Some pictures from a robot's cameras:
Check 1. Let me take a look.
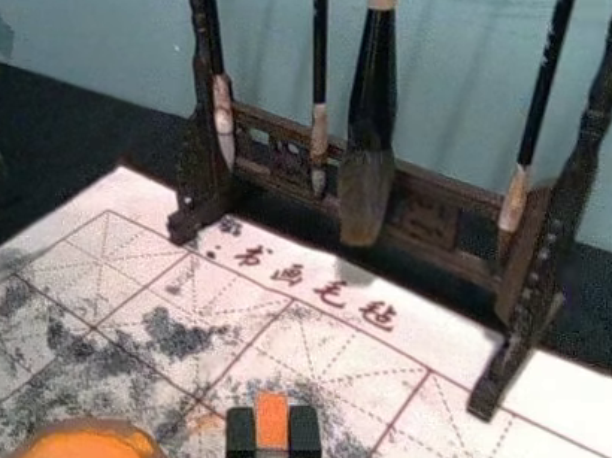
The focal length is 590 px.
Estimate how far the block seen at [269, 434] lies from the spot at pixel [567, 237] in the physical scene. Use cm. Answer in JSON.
{"value_cm": 20.6}
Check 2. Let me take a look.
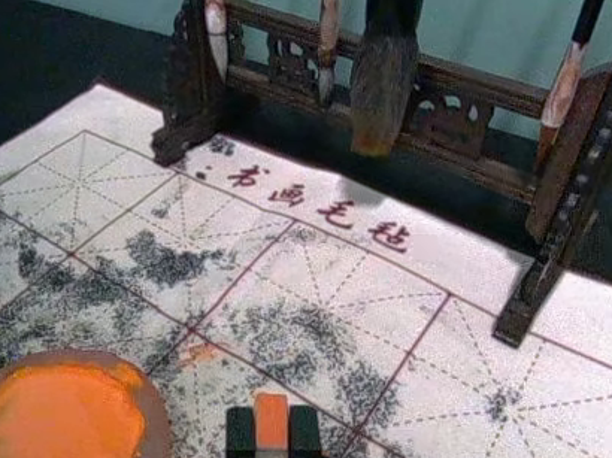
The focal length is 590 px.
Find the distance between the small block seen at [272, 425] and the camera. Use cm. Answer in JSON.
{"value_cm": 15.0}
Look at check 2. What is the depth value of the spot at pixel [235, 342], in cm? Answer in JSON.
{"value_cm": 30.0}
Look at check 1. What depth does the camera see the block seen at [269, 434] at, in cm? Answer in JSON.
{"value_cm": 14.8}
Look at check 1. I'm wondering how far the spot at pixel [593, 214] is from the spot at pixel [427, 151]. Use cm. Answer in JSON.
{"value_cm": 12.5}
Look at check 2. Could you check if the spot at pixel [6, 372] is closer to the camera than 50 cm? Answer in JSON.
{"value": true}
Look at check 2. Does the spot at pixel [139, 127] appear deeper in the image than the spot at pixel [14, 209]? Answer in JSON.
{"value": true}
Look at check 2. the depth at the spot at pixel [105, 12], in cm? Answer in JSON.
{"value_cm": 58.9}
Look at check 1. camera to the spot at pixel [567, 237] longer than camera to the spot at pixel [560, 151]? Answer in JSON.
{"value": false}
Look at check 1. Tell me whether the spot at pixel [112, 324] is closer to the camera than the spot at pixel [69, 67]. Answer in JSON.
{"value": true}
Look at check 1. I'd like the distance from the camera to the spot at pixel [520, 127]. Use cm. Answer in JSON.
{"value_cm": 42.7}
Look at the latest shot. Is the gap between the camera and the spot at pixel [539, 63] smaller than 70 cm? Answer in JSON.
{"value": true}
